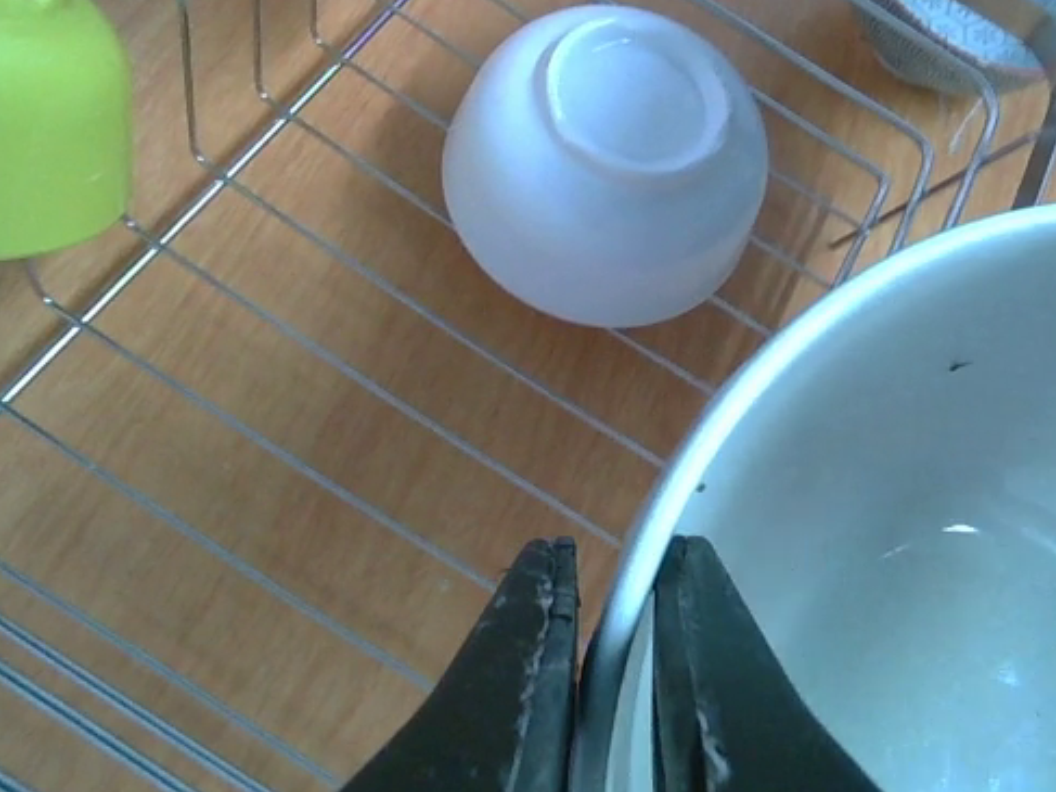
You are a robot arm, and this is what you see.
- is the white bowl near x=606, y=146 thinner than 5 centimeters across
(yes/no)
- No
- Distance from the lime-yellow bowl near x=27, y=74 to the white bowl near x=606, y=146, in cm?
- Around 14.3 centimeters
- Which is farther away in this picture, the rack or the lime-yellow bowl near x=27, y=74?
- The rack
